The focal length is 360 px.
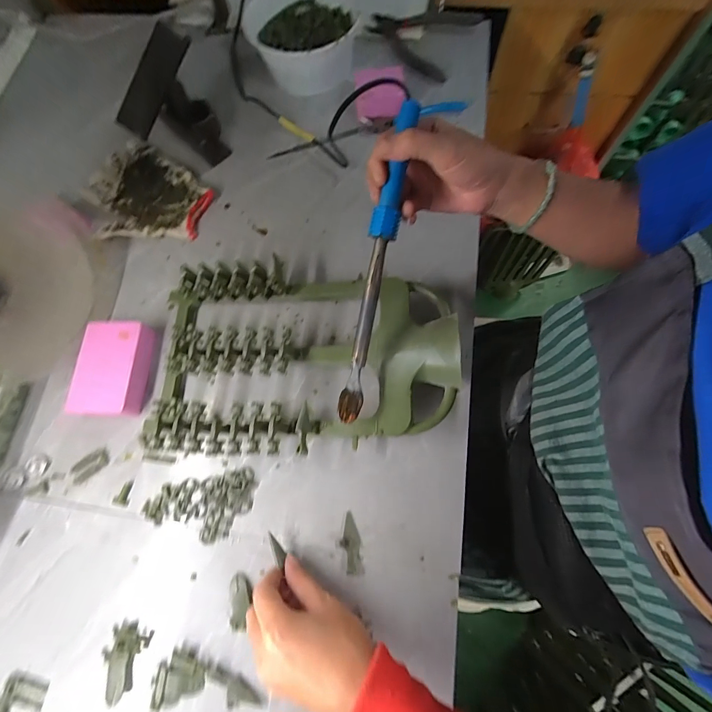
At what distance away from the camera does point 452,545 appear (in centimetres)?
36.2

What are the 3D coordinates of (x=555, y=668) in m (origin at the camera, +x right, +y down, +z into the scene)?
(0.465, 0.727, 0.836)

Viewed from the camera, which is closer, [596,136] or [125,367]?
[125,367]

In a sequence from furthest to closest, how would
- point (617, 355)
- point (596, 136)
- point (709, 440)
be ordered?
1. point (596, 136)
2. point (617, 355)
3. point (709, 440)

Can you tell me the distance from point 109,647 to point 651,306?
0.549 m

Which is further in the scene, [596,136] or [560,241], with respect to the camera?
[596,136]

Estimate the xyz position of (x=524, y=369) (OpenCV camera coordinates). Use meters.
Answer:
(0.203, 0.016, 0.432)

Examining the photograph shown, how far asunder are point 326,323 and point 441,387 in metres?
0.159

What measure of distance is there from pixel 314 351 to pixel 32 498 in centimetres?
35.9

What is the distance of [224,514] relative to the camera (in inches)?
14.99

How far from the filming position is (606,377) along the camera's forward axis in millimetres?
266

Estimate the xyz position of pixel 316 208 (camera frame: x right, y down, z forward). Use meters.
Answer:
(-0.055, -0.204, 0.496)

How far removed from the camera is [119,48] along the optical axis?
0.677 meters

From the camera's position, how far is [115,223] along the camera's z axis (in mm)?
512

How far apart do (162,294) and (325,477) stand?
31.8 centimetres

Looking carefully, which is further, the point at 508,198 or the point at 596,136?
the point at 596,136

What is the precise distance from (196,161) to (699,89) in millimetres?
1391

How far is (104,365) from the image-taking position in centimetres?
41.5

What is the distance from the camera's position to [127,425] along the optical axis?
1.368 ft

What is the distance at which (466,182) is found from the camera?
0.320m

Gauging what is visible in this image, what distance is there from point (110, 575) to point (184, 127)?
1.928ft

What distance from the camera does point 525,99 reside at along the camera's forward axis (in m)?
0.747

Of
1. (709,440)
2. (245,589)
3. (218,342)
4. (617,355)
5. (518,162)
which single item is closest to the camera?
(709,440)
